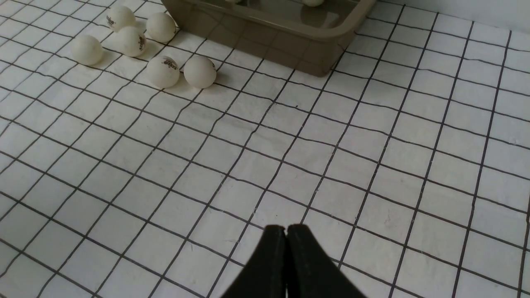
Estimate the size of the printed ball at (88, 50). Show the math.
Physical size ≈ 4.3 cm
Endpoints: (70, 50), (102, 50)
Size in the image = 102 − 70 = 32 px
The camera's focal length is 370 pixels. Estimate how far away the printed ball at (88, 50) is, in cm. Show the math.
Distance = focal length × physical size ÷ size in the image = 370 × 4.3 ÷ 32 = 49.7 cm
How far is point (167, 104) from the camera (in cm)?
48.5
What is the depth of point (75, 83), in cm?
52.5
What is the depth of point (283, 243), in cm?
10.1
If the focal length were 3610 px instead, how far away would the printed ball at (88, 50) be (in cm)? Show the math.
Distance = focal length × physical size ÷ size in the image = 3610 × 4.3 ÷ 32 = 485.1 cm
